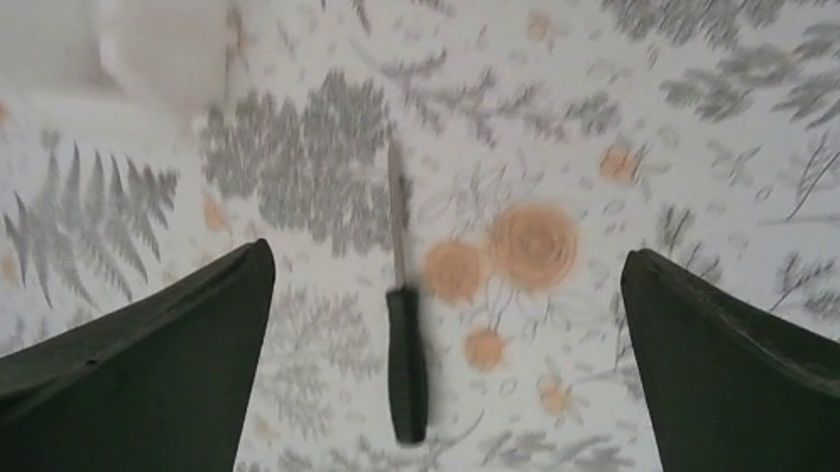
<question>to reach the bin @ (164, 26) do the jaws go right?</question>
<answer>No</answer>
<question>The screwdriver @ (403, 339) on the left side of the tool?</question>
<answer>Yes</answer>
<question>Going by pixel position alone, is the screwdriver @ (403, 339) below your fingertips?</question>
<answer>Yes</answer>
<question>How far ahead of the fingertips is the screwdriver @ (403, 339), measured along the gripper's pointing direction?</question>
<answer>2.4 inches</answer>
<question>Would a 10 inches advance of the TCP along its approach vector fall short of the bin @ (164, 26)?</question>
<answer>No</answer>
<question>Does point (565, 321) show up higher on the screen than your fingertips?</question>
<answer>No</answer>
